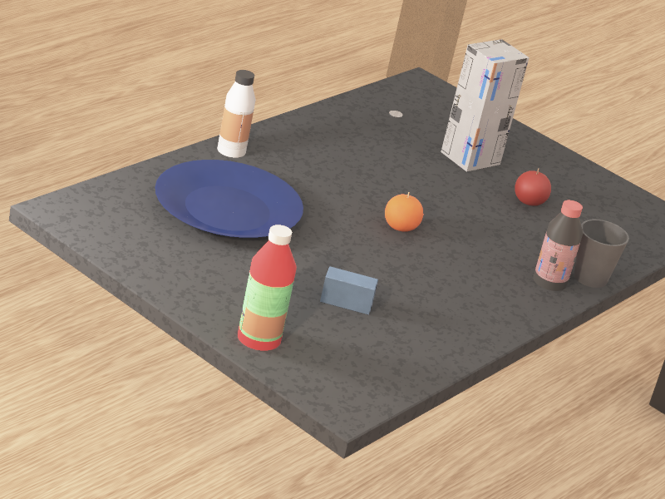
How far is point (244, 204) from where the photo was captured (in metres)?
2.743

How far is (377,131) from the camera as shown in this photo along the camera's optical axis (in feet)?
9.997

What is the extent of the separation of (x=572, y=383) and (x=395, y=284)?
5.066ft

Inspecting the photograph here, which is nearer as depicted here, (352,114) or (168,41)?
(352,114)

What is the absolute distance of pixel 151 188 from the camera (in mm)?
2738

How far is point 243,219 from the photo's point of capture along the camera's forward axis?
2.704 m

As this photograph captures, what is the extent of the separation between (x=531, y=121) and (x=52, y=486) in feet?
7.503

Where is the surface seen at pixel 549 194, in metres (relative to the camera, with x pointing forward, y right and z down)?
(2.904, 0.357, -0.091)

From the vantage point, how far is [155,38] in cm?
522.5

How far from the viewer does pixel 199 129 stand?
4796 mm

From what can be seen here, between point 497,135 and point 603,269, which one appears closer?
point 603,269

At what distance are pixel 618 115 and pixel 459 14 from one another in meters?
0.622

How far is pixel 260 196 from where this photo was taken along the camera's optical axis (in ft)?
9.085

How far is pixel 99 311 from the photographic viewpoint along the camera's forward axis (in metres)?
3.971

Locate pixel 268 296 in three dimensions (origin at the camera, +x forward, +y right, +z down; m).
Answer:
(2.375, -0.086, 0.063)

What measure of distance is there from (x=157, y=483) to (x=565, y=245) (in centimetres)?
119.0
